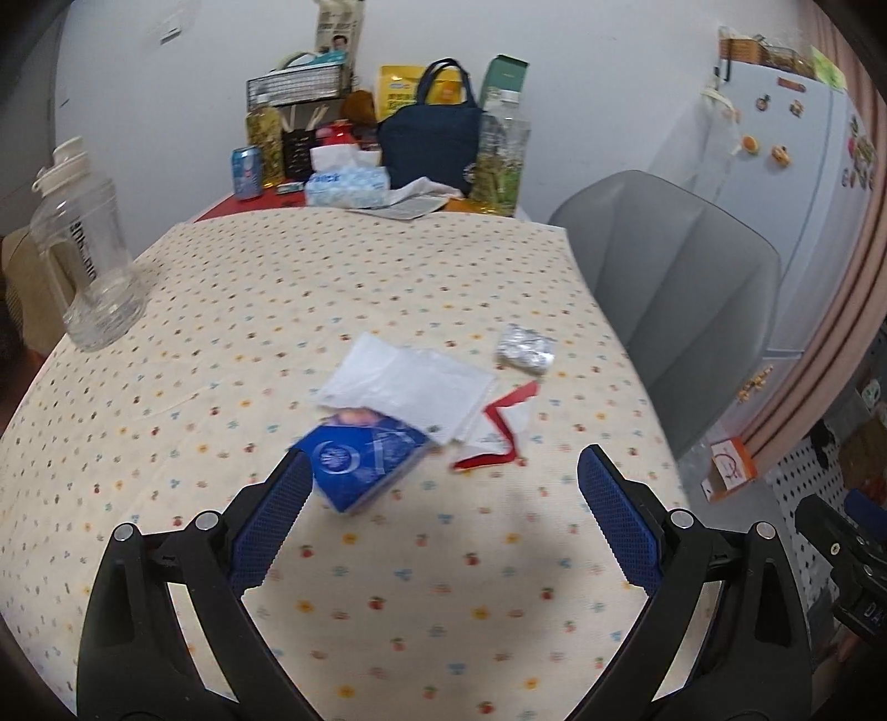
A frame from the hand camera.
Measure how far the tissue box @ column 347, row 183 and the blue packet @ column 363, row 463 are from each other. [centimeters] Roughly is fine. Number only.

47

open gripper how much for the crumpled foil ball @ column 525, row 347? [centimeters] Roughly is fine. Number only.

4

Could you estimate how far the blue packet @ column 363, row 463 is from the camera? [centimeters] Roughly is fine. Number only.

18

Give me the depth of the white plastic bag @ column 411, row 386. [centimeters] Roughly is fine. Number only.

21

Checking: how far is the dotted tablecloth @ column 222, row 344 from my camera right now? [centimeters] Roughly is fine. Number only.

26

